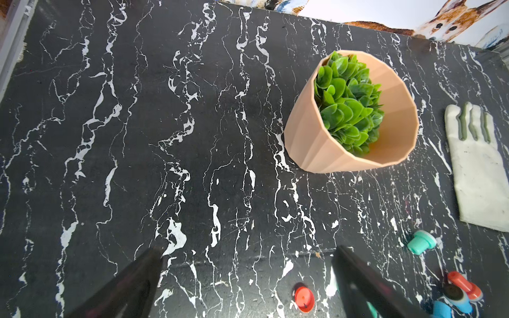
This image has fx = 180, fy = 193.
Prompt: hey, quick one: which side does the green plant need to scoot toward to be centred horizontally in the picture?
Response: left

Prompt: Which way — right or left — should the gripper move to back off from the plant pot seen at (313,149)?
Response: left

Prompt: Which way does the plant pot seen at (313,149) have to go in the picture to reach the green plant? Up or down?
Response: up

